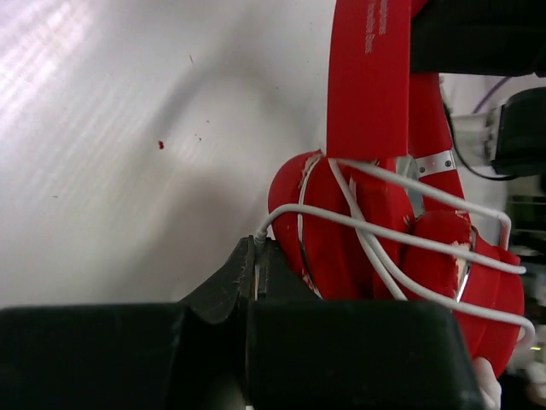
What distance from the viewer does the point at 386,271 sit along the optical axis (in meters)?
0.116

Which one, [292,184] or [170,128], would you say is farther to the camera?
[170,128]

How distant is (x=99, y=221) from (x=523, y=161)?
0.397 metres

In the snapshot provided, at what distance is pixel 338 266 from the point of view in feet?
0.406

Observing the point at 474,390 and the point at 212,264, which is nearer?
the point at 474,390

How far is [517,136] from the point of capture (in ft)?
1.136

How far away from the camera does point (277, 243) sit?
0.134m

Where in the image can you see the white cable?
(384,235)

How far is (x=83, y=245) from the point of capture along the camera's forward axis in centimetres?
16.1

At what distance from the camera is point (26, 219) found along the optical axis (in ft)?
0.471

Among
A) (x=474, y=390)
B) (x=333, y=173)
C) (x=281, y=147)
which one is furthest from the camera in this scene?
(x=281, y=147)

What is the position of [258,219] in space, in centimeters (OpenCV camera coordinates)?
(-1.3, 1.0, 24.4)

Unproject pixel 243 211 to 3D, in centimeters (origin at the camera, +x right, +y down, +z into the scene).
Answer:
(-2.3, 0.4, 23.3)

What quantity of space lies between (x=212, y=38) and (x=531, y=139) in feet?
1.076

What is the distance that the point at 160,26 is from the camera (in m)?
0.182

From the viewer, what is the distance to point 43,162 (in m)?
0.147

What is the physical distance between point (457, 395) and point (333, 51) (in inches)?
4.03

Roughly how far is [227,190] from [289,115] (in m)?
0.084
